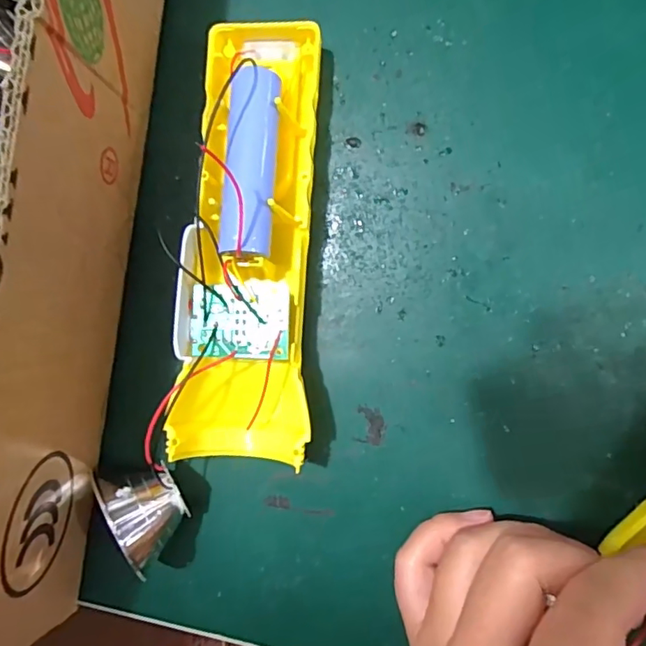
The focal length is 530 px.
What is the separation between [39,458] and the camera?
6.86 inches

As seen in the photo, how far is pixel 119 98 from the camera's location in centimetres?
19.0

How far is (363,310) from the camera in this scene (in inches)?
8.30

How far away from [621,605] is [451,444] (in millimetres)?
76

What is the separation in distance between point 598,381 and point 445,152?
105 mm

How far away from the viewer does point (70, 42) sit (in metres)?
0.155

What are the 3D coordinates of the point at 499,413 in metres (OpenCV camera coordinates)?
(0.068, 0.035, 0.204)

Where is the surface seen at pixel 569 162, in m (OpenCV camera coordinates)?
(0.093, -0.060, 0.199)

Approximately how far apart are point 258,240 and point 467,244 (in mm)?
81

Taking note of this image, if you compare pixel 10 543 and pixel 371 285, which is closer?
pixel 10 543

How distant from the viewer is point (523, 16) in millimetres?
201

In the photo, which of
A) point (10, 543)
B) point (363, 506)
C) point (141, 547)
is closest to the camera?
point (10, 543)

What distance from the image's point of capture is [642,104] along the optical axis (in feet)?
0.640

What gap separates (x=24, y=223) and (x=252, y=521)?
0.140 meters

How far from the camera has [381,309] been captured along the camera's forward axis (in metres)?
0.210

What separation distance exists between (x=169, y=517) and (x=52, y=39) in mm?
163

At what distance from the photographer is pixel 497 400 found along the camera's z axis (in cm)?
20.4

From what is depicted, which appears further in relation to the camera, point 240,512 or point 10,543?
point 240,512

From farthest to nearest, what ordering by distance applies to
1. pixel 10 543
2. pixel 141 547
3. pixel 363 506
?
pixel 363 506, pixel 141 547, pixel 10 543

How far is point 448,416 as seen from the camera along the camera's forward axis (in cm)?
20.6

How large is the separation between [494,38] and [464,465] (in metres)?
0.165

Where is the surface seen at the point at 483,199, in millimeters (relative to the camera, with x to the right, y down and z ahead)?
(62, -48, 204)

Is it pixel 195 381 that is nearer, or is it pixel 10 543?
pixel 10 543
